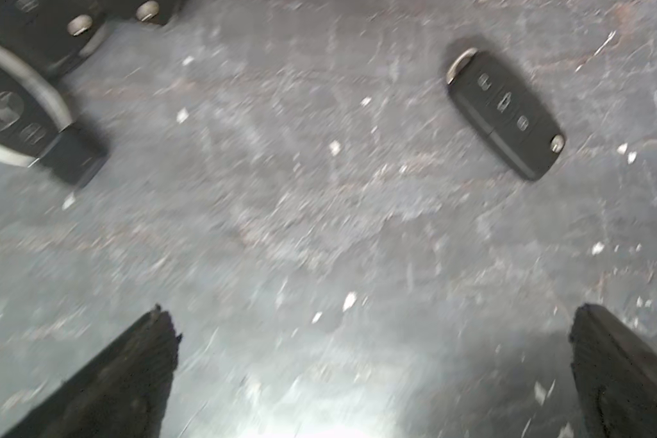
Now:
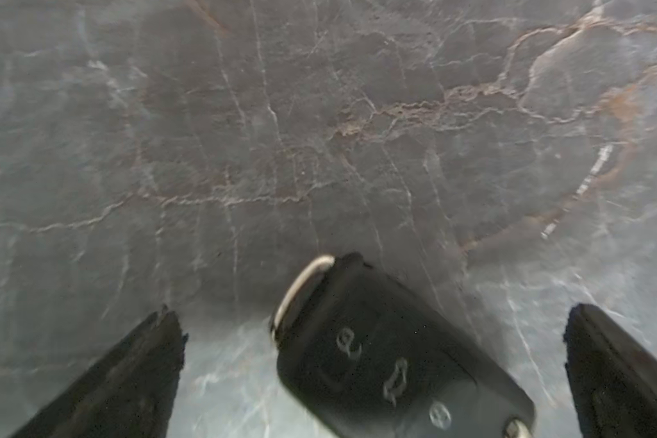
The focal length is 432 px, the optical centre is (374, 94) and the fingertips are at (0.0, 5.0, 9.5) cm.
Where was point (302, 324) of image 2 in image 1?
[461, 76]
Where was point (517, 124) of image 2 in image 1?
[565, 11]
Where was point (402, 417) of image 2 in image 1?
[504, 118]
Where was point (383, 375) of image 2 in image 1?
[498, 98]
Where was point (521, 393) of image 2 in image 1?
[561, 131]
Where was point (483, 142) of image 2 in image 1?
[547, 17]
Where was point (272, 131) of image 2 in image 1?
out of view
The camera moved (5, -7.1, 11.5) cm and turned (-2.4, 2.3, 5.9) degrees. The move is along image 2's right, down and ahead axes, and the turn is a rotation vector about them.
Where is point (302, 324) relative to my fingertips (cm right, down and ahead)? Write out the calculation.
Same point in image 1: (461, 76)
Lens distortion: small
Corrected for the turn = (461, 76) rotated by (2.4, -2.3, -5.9) degrees = (440, 50)
Parallax in y = 50 − 324 = -274 px
Pixels from centre = 50 − 94 = -44 px
Depth = (focal length × move down − pixels from centre × move ahead) ÷ parallax = (432 × (-7.1) − (-44) × 11.5) ÷ (-274) = (-3067.2 − (-506)) ÷ (-274) = -2561.2 ÷ (-274) = 9.3 cm
Right of the camera ≈ -1.6 cm
Down from the camera ≈ 4.7 cm
Offset = (right, down, depth) − fingertips = (-1.6, 4.7, 9.3) − (0.0, 5.0, 9.5) = (-1.6, -0.3, -0.2) cm
Is that point where the fingertips would close? yes
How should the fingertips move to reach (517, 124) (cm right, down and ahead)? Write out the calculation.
Same point in image 1: (565, 11)
Lens distortion: small, but non-square pixels can throw off triangulation
Estimated depth ≈ 12.6 cm
Right of the camera = (x − centre x) × depth ÷ focal length = (517 − 374) × 12.6 ÷ 432 = 4.2 cm
Down from the camera = (y − centre y) × depth ÷ focal length = (124 − 94) × 12.6 ÷ 432 = 0.9 cm
Offset = (right, down, depth) − fingertips = (4.2, 0.9, 12.6) − (0.0, 5.0, 9.5) = (4.2, -4.1, 3.1) cm
Is that point where the fingertips would close? no
